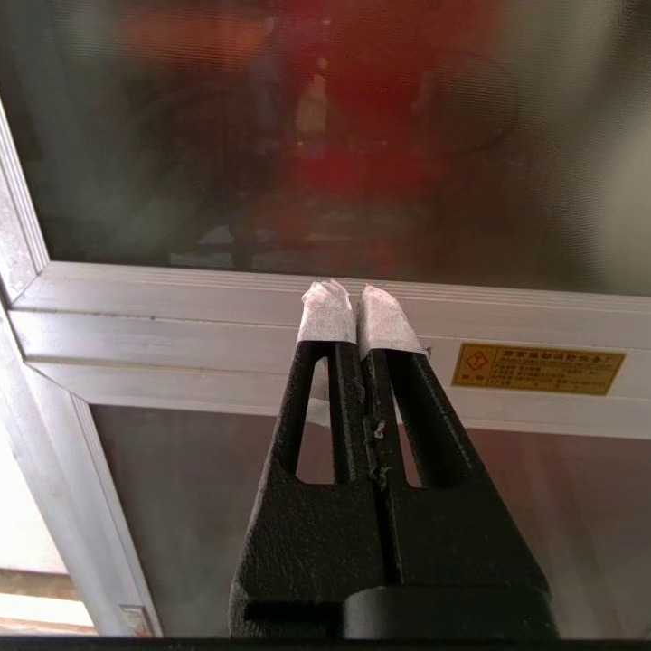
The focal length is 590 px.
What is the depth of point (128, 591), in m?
0.559
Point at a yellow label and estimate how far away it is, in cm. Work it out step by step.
Pixel: (539, 367)
Endpoints: (457, 363), (616, 374)
Apparent size = sqrt((616 - 457)^2 + (374 - 363)^2) = 159 px
Actual size ≈ 9.2 cm
Distance from the camera = focal length * actual size / apparent size = 590 * 9.2 / 159 = 34.1 cm
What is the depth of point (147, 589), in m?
0.555
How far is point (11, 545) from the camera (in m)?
0.965
